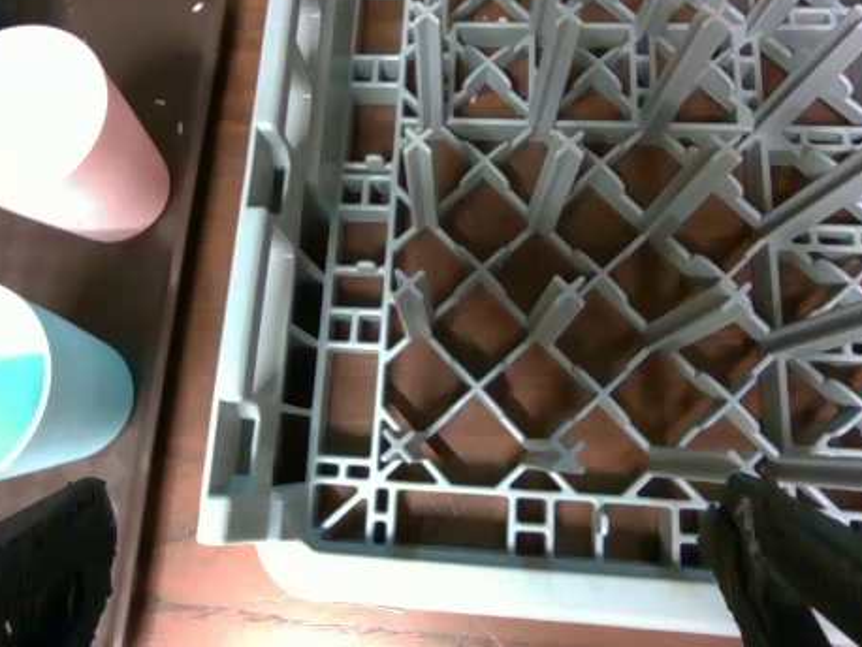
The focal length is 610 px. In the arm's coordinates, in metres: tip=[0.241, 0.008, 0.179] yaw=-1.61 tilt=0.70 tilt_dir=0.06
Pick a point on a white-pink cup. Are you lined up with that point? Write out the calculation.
White-pink cup: at (38, 145)
Going straight down, the gripper lands at: (437, 493)
Error right in the image ≈ -0.169 m
Error up in the image ≈ 0.142 m
Image right, in the arm's axes = (cos(yaw), sin(yaw)) = (cos(-1.61), sin(-1.61)) = (-0.039, -0.999)
Image up, in the arm's axes = (-sin(yaw), cos(yaw)) = (0.999, -0.039)
Move = error right · image right + error up · image up = -0.169 · (-0.039, -0.999) + 0.142 · (0.999, -0.039) = (0.148, 0.163) m
New position = tip + move = (0.241, 0.008) + (0.148, 0.163) = (0.389, 0.171) m
Distance to move = √(0.148² + 0.163²) = 0.220 m
Lined up (within 0.02 m)? 0.220 ≥ 0.02, so no
